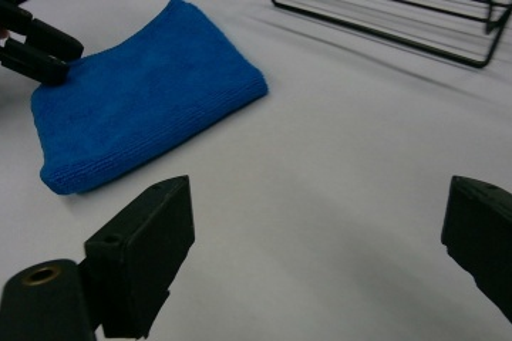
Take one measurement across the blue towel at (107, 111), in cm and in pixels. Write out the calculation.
True size: about 15.8 cm
Endpoints: (42, 149), (228, 41)
Size in the image = sqrt((228 - 42)^2 + (149 - 41)^2) = 215 px
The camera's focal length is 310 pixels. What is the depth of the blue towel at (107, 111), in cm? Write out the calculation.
Depth = focal length * true size / size in the image = 310 * 15.8 / 215 = 22.8 cm
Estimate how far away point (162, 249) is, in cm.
7.7
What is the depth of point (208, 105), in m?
0.215
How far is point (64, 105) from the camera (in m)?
0.243
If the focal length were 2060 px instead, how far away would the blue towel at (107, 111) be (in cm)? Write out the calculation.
Depth = focal length * true size / size in the image = 2060 * 15.8 / 215 = 151.4 cm
